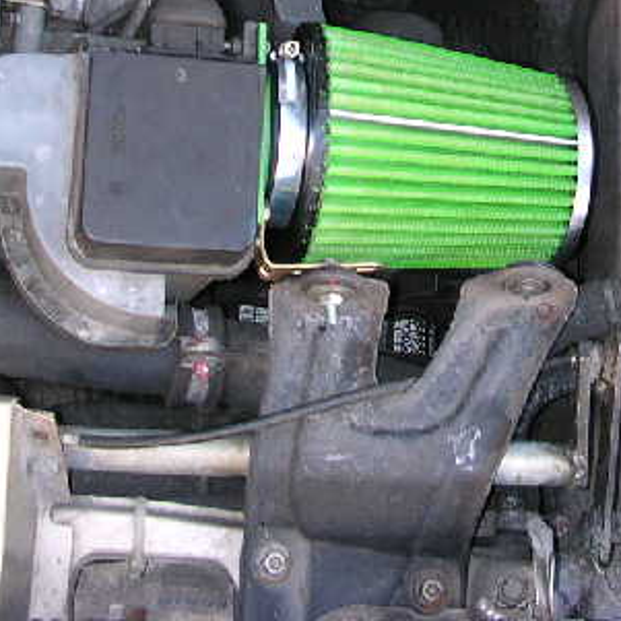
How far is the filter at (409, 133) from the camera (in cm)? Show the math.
Endpoints: (267, 151), (593, 151)
Actual size ≈ 17.8 cm
Apparent size = 593 − 267 = 326 px
Focal length ≈ 1410 px
Distance = focal length × actual size ÷ apparent size = 1410 × 17.8 ÷ 326 = 77.0 cm
